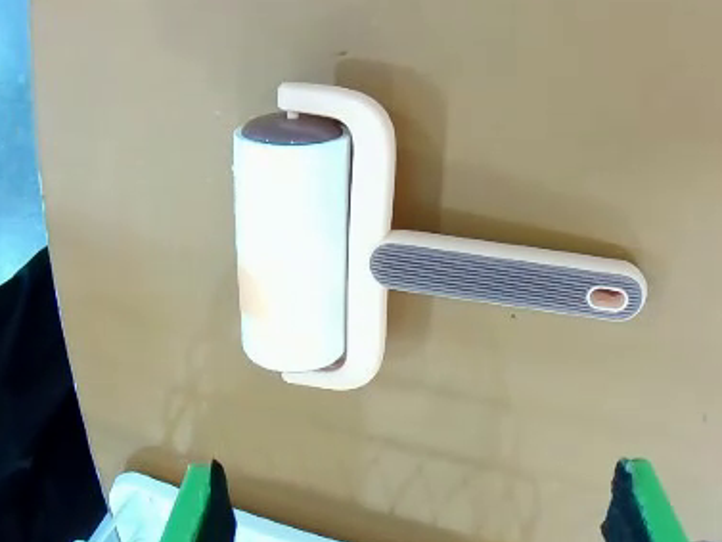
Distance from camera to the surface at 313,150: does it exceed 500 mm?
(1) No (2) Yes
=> 1
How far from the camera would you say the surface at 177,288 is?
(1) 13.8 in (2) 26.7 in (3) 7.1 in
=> 1
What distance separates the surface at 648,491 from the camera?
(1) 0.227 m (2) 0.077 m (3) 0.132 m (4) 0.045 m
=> 3
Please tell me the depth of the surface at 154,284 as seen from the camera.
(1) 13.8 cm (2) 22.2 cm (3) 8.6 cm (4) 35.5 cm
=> 4
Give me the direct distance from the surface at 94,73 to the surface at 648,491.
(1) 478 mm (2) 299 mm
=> 2
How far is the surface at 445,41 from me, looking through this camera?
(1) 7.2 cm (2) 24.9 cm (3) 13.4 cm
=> 2
